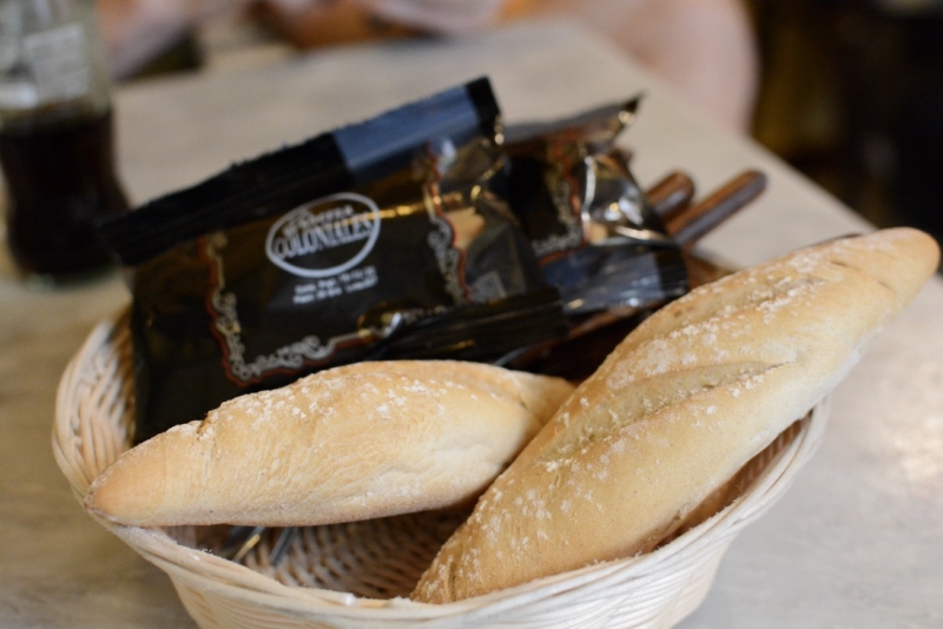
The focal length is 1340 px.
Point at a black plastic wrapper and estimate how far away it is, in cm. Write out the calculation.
Pixel: (332, 259)
Edges: (131, 323), (506, 206)
Apparent size = √((506 − 131)² + (323 − 206)²) = 393 px
Real size ≈ 13.4 cm
Distance = focal length × real size ÷ apparent size = 1340 × 13.4 ÷ 393 = 45.7 cm
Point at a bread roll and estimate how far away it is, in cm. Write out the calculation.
Pixel: (334, 449)
Edges: (86, 502), (571, 389)
Apparent size = √((571 − 86)² + (502 − 389)²) = 498 px
Real size ≈ 14.5 cm
Distance = focal length × real size ÷ apparent size = 1340 × 14.5 ÷ 498 = 39.0 cm
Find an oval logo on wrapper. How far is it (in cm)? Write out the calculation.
Pixel: (324, 236)
Edges: (268, 256), (378, 216)
Apparent size = √((378 − 268)² + (256 − 216)²) = 117 px
Real size ≈ 4.0 cm
Distance = focal length × real size ÷ apparent size = 1340 × 4.0 ÷ 117 = 45.8 cm
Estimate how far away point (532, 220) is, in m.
0.485
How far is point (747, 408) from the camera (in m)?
0.378
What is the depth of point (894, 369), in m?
0.514
